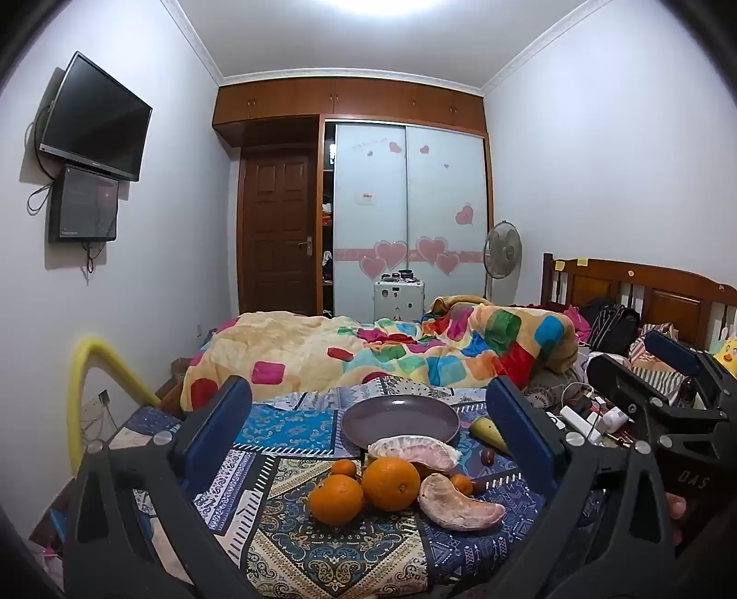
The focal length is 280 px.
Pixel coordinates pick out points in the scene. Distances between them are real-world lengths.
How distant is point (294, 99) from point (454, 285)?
2.17 m

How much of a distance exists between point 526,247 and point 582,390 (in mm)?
1375

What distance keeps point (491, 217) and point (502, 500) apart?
2500 millimetres

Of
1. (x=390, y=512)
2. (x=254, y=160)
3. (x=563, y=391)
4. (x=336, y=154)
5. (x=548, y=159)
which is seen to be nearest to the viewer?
(x=390, y=512)

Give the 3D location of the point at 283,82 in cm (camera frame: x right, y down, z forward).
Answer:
(-78.0, -194.6, 193.1)

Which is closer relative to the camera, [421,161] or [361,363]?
[361,363]

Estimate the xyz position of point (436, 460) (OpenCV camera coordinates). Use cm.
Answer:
(7.8, 18.9, 28.5)

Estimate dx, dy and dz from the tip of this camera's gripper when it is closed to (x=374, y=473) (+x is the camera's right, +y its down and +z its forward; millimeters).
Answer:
(6, 155, 132)

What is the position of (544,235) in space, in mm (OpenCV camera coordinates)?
(1216, -430, 1674)

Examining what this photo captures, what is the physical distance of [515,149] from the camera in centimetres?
185.5

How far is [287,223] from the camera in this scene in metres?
2.73

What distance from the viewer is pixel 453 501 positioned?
0.777 ft

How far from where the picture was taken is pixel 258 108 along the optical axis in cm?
194.9

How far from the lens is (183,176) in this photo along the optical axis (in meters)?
1.60

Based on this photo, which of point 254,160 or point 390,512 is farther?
point 254,160

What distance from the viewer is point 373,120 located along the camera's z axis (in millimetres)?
2096

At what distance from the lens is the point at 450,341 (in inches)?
43.68

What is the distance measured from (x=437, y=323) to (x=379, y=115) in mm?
1869

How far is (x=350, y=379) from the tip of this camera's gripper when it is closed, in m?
0.58

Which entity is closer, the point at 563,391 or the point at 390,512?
the point at 390,512

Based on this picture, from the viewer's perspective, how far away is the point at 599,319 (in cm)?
96.5

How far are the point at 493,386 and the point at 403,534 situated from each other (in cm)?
23.6

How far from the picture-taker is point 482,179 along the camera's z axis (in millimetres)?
2297

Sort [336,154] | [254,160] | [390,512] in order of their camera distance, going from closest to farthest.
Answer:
[390,512]
[336,154]
[254,160]

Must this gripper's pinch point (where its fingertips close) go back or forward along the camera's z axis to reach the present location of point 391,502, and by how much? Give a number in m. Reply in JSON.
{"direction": "forward", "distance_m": 0.112}

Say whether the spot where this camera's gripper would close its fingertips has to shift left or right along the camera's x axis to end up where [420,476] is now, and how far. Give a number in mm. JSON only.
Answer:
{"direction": "right", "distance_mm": 61}

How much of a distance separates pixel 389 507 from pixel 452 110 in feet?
9.32
